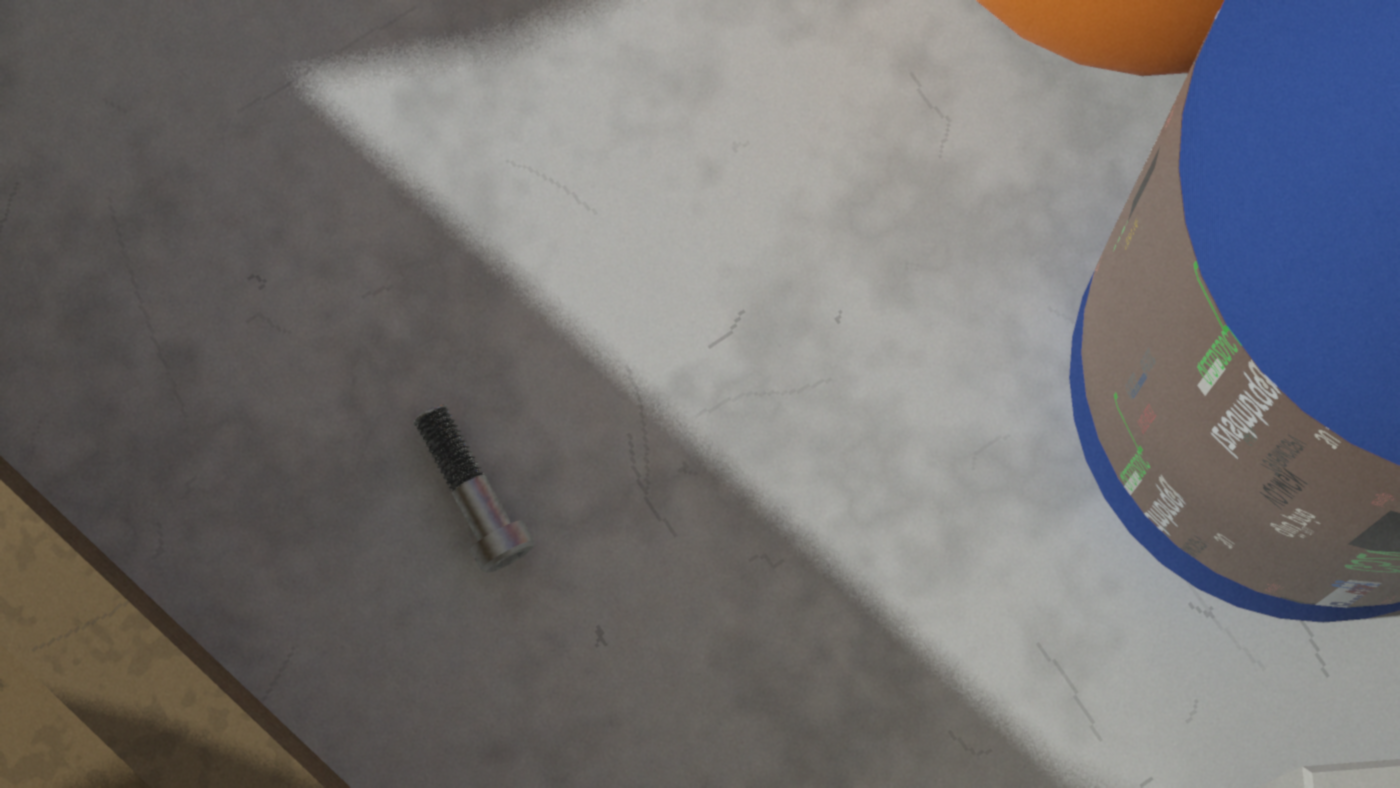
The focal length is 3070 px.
So which is further, the surface at <1382, 244> or the bolt at <473, 493>?
bolt at <473, 493>

Depth estimate for the surface at <1350, 576>, please. [inches] No need to be exact. Leave out the unit.
14

If you measured from the camera, would the surface at <49, 703> or the surface at <1312, 35> be closer?
surface at <1312, 35>

is the camera less than 30 inches away from the surface at <521, 46>
Yes or no?
Yes.

If you measured straight from the bolt at <473, 493> to the surface at <1312, 35> with a ruler, what would you get (inches)? No need to be exact. Leave out the unit.
6

Distance of the surface at <521, 46> relative to the surface at <49, 703> (inches)? No need to be exact. Leave out the unit.
4

If I'm looking through this camera, how far away is the surface at <1174, 383> (inches)? No need to be exact. Leave out the unit.
13

